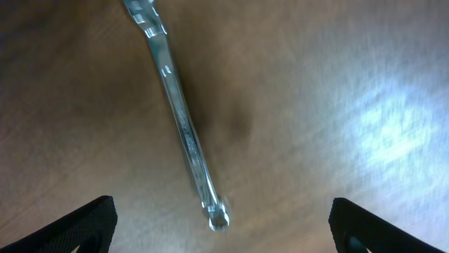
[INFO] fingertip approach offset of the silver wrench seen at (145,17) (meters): 0.068
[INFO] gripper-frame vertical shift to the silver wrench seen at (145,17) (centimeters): up by 7.4
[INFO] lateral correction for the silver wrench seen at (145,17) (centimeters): left by 4.3
